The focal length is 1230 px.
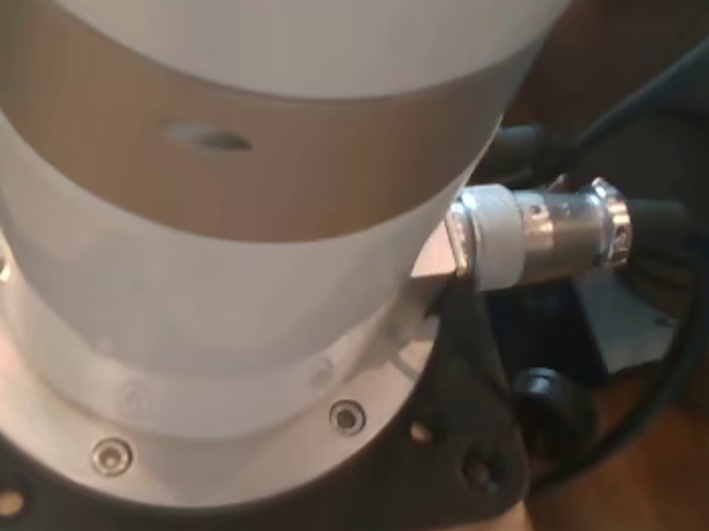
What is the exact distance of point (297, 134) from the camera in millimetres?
145

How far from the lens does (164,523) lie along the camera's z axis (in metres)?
0.272

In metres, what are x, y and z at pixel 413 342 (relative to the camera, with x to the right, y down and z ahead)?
(0.013, 0.018, 0.283)

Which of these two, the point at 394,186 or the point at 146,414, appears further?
the point at 146,414

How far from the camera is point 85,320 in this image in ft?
0.696

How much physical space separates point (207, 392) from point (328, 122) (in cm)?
9.6

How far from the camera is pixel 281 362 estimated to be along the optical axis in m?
0.217

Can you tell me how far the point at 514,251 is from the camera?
0.935 ft

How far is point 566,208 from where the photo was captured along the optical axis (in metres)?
0.294

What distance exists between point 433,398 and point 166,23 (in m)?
0.188

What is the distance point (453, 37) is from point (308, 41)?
0.016 meters

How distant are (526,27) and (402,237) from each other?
0.164 ft

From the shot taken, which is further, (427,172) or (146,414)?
(146,414)

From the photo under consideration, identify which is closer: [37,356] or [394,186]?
[394,186]

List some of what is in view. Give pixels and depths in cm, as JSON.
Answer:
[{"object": "metal connector", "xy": [548, 235], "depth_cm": 28.9}]

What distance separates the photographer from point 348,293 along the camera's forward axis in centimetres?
19.3

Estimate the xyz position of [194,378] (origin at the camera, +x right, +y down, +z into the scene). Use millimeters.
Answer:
(-28, 20, 222)

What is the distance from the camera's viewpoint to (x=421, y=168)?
0.159 metres
